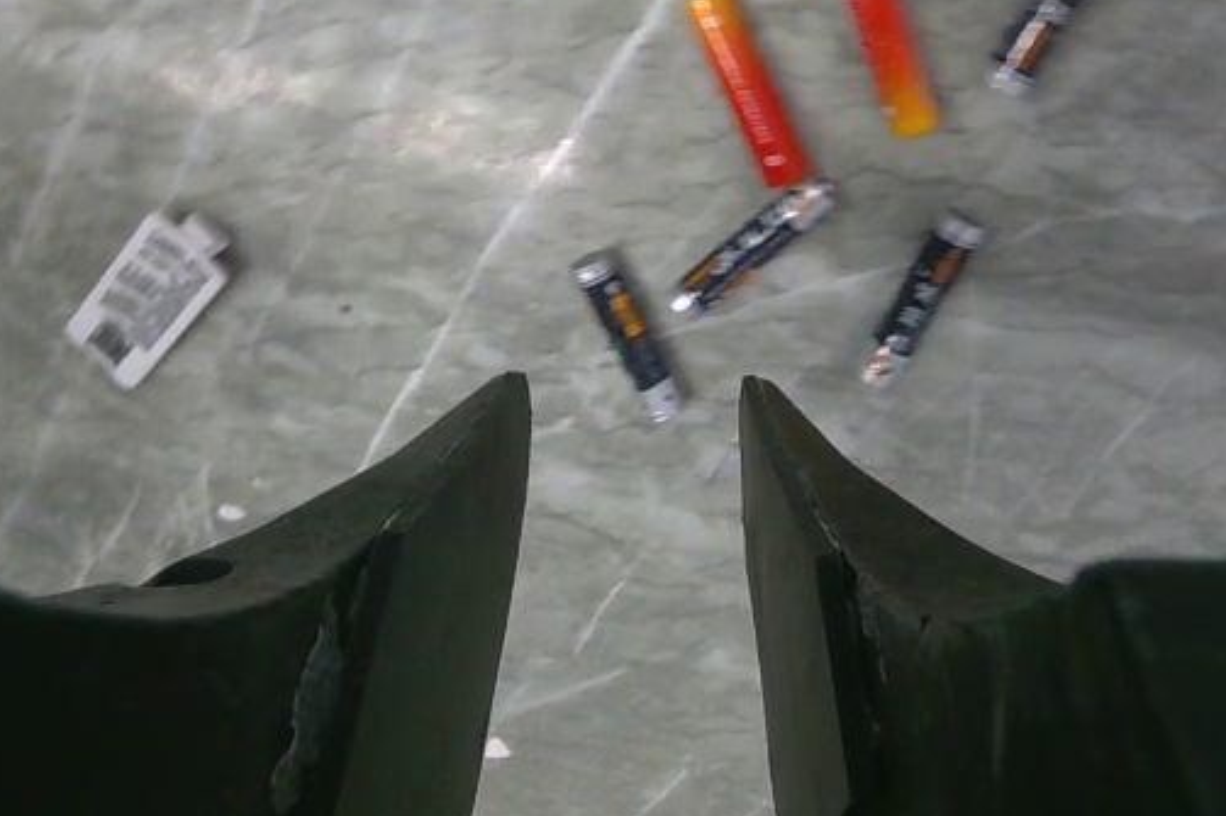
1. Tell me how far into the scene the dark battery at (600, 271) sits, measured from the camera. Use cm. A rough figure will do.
22 cm.
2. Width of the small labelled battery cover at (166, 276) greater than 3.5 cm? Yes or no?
No.
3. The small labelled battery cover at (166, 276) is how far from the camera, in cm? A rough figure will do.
24 cm.
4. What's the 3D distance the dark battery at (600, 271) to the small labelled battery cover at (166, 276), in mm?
111 mm.
